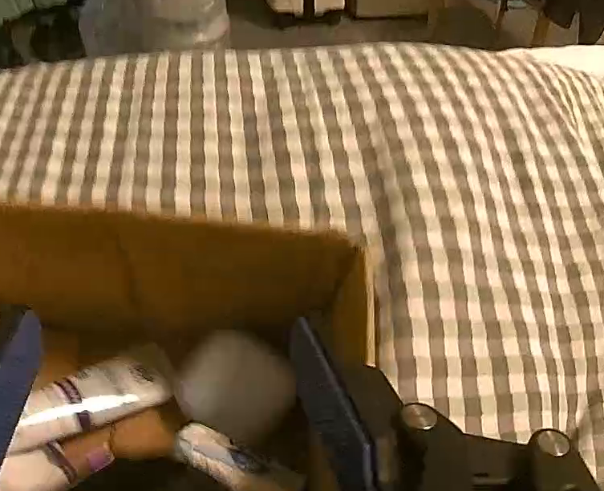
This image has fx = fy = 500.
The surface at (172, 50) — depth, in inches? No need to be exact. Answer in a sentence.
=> The surface at (172, 50) has a depth from the camera of 55 inches.
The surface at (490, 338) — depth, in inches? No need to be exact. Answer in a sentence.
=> The surface at (490, 338) has a depth from the camera of 10 inches.
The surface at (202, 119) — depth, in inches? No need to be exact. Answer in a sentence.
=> The surface at (202, 119) has a depth from the camera of 13 inches.
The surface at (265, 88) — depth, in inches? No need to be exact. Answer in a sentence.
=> The surface at (265, 88) has a depth from the camera of 14 inches.
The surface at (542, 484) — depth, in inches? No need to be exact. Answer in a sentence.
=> The surface at (542, 484) has a depth from the camera of 3 inches.
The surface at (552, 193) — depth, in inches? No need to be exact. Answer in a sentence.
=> The surface at (552, 193) has a depth from the camera of 12 inches.
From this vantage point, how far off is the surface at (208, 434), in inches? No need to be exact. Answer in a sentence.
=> The camera is separated from the surface at (208, 434) by 7 inches.
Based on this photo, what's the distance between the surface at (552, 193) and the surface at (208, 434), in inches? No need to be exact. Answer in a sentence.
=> Between the surface at (552, 193) and the surface at (208, 434), the distance is 10 inches.
